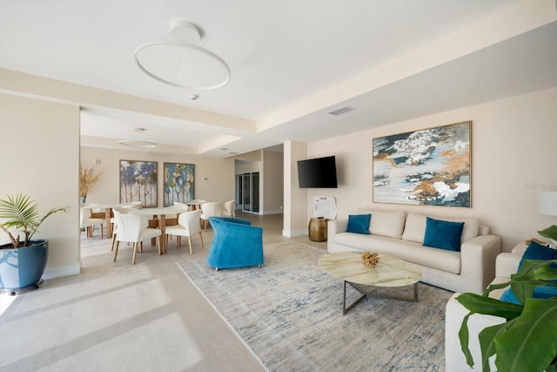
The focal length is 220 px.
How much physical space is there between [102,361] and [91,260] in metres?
2.93

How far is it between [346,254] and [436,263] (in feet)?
3.75

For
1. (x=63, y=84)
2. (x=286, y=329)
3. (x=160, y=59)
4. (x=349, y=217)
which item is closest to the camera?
(x=286, y=329)

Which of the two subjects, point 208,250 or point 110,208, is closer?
point 208,250

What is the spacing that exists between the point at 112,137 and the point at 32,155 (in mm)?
3793

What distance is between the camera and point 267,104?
3.76 meters

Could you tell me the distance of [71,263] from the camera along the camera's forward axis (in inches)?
127

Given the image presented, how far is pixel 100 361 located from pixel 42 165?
2.78m

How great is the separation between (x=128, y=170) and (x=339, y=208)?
22.5 feet

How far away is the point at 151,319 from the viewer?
7.28 feet

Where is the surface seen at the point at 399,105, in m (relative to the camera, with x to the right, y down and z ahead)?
(1.74, -1.15, 3.22)

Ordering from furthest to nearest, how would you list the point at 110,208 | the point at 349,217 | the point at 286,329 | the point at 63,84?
1. the point at 110,208
2. the point at 349,217
3. the point at 63,84
4. the point at 286,329

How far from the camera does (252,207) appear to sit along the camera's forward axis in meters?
10.5

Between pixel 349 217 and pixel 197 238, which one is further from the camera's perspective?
pixel 197 238

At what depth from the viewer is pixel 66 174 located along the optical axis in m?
3.16

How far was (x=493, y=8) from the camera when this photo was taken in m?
1.74

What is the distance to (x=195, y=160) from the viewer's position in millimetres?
8609

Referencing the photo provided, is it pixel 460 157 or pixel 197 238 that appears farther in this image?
pixel 197 238

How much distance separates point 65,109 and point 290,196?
436 centimetres

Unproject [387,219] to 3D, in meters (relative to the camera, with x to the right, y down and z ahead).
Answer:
(1.89, 0.57, 3.90)

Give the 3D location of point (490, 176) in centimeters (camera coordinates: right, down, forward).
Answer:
(296, -13, 314)

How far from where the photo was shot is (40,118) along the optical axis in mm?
3027

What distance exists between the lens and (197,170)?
8.66 meters
